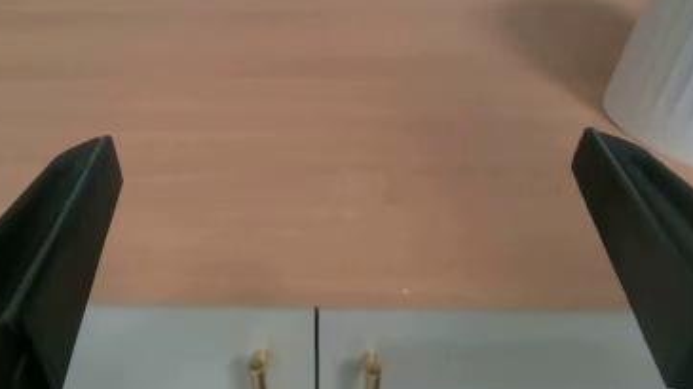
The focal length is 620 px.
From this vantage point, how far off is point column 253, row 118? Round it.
Roughly 52 centimeters.
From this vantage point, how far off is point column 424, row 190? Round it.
Roughly 46 centimeters.
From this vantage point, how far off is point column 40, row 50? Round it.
Roughly 59 centimeters.
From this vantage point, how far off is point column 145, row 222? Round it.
Roughly 43 centimeters.
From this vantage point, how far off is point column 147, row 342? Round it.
Roughly 42 centimeters.
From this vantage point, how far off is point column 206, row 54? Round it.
Roughly 59 centimeters.
